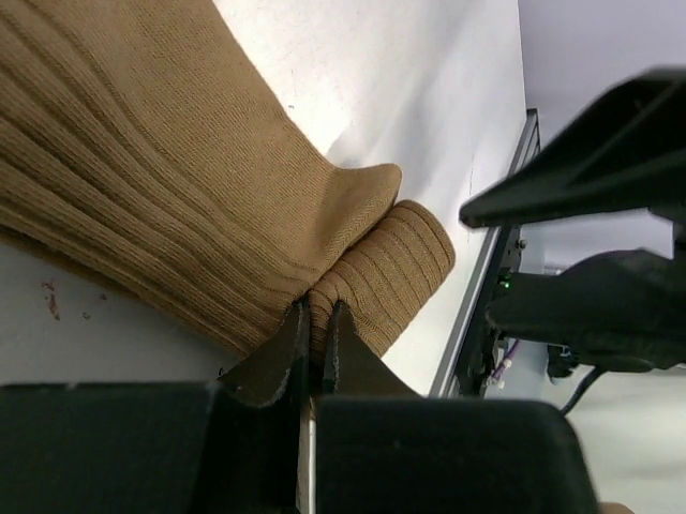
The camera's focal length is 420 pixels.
(1) From this vantage point, how far off is the roll at (391,273)?
Solution: 15.6cm.
(2) The spot at pixel (222,199): less than 19cm from camera? Reply YES or NO.
Solution: YES.
(3) Pick the nearer of the spot at pixel (355,26) and the spot at pixel (84,350).
Solution: The spot at pixel (84,350).
(4) For this image, is the sock at (150,161) less than 7cm away from the camera? Reply YES or NO.
Solution: NO.
(5) What's the depth to the spot at pixel (221,162)?
Solution: 11.6cm.
